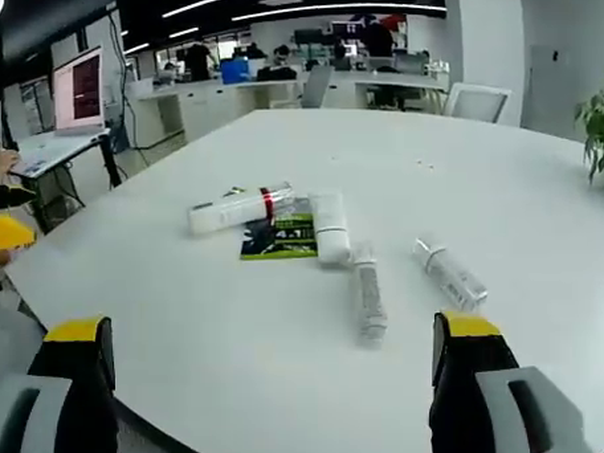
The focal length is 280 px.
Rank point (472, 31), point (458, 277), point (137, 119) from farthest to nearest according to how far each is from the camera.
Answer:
point (137, 119) → point (472, 31) → point (458, 277)

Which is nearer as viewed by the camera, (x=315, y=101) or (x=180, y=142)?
(x=315, y=101)

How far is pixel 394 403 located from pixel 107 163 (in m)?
0.978

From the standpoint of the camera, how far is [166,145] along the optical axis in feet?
11.024

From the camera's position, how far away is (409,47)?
5.069 m

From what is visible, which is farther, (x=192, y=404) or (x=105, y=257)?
(x=105, y=257)

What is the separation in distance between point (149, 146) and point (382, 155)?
12.140 ft

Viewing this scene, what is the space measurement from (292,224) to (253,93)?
2.686 m

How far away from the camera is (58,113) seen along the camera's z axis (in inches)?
23.64

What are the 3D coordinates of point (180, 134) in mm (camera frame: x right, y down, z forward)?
(-1748, -1319, 3632)

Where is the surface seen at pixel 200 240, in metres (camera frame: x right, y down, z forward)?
(-0.150, 0.023, 0.399)

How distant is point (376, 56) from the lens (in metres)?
3.595

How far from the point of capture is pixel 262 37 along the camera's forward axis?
5004mm

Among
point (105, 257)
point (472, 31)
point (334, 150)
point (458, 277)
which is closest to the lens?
point (458, 277)

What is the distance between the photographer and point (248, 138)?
825 mm

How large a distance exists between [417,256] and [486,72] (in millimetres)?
2741

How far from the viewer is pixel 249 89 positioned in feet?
8.532

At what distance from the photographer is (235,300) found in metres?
0.302

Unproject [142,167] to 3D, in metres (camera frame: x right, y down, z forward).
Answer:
(-1.784, -0.635, 2.729)

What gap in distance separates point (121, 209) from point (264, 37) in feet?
19.850

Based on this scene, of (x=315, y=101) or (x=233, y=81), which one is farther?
(x=233, y=81)

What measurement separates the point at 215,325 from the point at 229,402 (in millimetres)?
92

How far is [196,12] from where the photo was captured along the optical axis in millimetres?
4106
